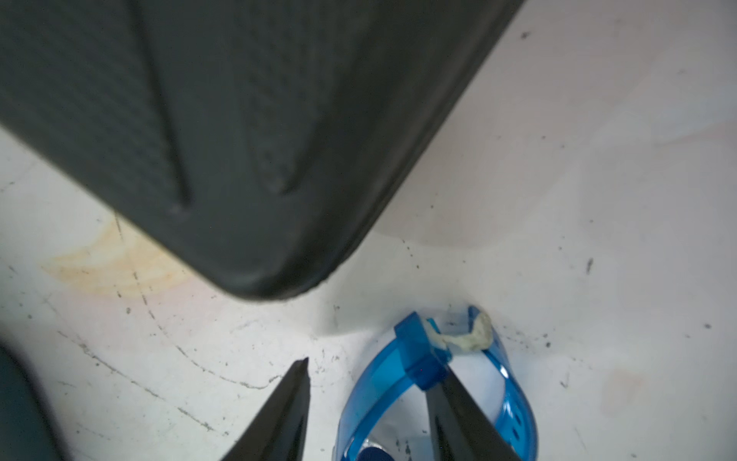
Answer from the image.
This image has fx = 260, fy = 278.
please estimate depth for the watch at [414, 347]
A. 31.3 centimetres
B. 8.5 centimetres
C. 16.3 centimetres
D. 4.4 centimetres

B.

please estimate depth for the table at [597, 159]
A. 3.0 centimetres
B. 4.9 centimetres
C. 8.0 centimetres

C.

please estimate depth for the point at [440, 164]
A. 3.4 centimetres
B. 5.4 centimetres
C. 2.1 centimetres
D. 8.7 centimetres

D.

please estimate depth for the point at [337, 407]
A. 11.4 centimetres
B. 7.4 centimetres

A.

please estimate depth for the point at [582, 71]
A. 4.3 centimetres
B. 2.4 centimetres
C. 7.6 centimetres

C.

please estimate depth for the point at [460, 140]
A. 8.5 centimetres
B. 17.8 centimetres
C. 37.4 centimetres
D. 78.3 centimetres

A.

